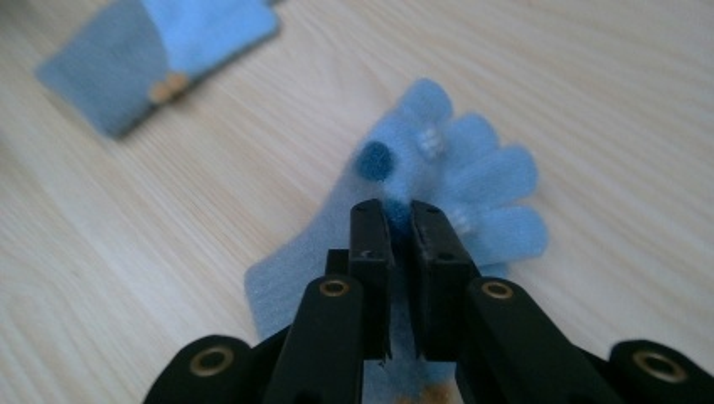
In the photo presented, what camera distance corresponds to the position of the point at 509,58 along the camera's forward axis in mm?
189

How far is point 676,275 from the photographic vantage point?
14.9 centimetres

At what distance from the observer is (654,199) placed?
16.1 centimetres

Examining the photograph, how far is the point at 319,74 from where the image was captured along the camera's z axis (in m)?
0.188

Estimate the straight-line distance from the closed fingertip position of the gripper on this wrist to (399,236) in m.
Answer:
0.013

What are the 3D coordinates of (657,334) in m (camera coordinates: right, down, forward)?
(0.117, 0.052, 0.142)

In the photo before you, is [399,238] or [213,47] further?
[213,47]

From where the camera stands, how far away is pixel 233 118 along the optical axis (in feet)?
0.594

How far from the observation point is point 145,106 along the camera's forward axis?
0.572ft

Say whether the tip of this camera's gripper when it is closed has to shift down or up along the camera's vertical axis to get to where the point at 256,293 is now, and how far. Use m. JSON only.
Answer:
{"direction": "down", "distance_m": 0.029}

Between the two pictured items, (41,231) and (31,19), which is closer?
(41,231)

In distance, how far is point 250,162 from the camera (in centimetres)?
17.2

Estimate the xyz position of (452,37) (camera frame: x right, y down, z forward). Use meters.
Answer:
(0.051, -0.087, 0.194)

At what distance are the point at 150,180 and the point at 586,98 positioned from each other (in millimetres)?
214

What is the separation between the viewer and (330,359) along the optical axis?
52 millimetres

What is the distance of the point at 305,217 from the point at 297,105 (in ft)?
0.195

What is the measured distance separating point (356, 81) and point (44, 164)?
15.7cm

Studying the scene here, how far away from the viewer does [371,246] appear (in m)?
0.079

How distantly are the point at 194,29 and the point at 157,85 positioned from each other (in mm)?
38

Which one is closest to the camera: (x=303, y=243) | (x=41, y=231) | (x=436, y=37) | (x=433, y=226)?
(x=433, y=226)

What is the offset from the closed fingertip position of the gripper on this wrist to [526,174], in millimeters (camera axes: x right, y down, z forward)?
(49, -16, 12)

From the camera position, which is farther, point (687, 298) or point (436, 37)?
point (436, 37)

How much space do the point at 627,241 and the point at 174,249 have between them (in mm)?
195

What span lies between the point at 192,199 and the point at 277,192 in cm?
3.9

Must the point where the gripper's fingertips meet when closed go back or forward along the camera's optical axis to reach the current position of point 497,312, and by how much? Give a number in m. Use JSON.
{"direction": "back", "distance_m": 0.051}

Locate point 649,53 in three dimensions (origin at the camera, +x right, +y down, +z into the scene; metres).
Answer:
(0.151, -0.077, 0.188)

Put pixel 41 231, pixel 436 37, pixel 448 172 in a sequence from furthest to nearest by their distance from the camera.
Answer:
pixel 436 37 → pixel 41 231 → pixel 448 172
